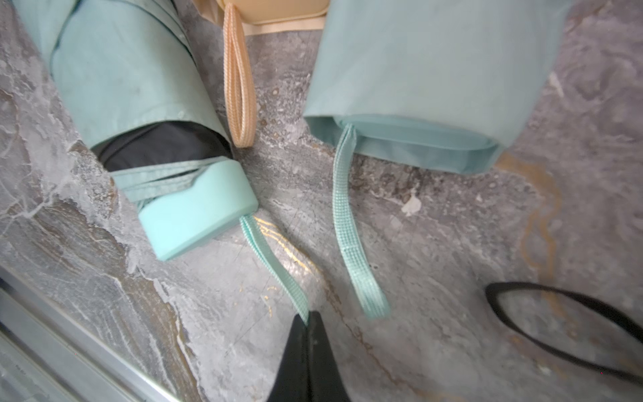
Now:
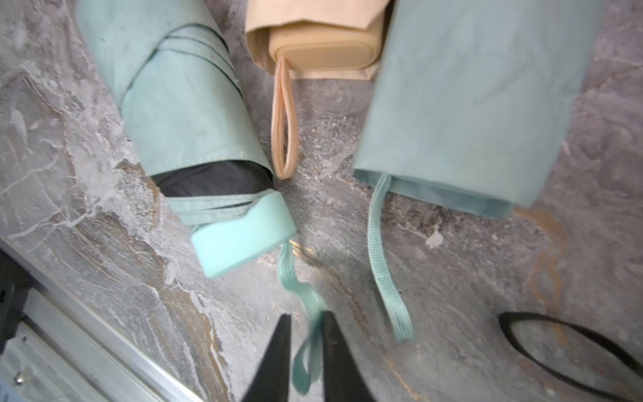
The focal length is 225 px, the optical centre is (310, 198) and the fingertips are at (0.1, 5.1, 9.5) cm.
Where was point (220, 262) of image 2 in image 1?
[171, 241]
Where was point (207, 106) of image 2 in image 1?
[139, 59]
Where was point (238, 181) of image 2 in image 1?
[181, 146]
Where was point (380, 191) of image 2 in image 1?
[344, 148]
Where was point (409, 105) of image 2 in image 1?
[359, 26]
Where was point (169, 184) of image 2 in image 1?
[108, 156]
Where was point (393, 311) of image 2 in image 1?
[360, 285]
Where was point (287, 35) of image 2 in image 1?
out of view
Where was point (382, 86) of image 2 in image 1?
[330, 11]
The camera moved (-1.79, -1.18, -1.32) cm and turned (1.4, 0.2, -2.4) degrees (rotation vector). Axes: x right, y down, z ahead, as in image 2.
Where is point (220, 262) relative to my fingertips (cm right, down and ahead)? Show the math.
Match in image 1: (171, 241)
Lens distortion: small
Corrected for the turn = (171, 241) rotated by (-1.4, -0.2, 2.4) degrees = (167, 241)
Disparity in x = 167 − 220 = -53 px
Pixels from centre = 167 − 310 = -143 px
Depth = (focal length × move right − pixels from centre × move ahead) ÷ disparity = (225 × (-1.79) − (-143) × (-1.32)) ÷ (-53) = (-402.75 − 188.76) ÷ (-53) = -591.51 ÷ (-53) = 11.2 cm
Right of the camera ≈ -4.4 cm
Down from the camera ≈ 3.0 cm
From the fingertips = (right, down, depth) − fingertips = (-4.4, 3.0, 11.2) − (0.1, 5.1, 9.5) = (-4.5, -2.1, 1.7) cm
Between the fingers? no
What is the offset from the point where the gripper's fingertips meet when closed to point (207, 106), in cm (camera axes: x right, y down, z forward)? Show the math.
Match in image 1: (139, 59)
Lens distortion: small
Corrected for the turn = (139, 59) rotated by (-1.4, -0.2, 2.4) degrees = (146, 59)
Disparity in x = 146 − 207 = -61 px
Pixels from centre = 146 − 310 = -164 px
Depth = (focal length × move right − pixels from centre × move ahead) ÷ disparity = (225 × (-1.79) − (-164) × (-1.32)) ÷ (-61) = (-402.75 − 216.48) ÷ (-61) = -619.23 ÷ (-61) = 10.2 cm
Right of the camera ≈ -4.6 cm
Down from the camera ≈ -3.9 cm
From the fingertips = (right, down, depth) − fingertips = (-4.6, -3.9, 10.2) − (0.1, 5.1, 9.5) = (-4.7, -9.0, 0.7) cm
Between the fingers? no
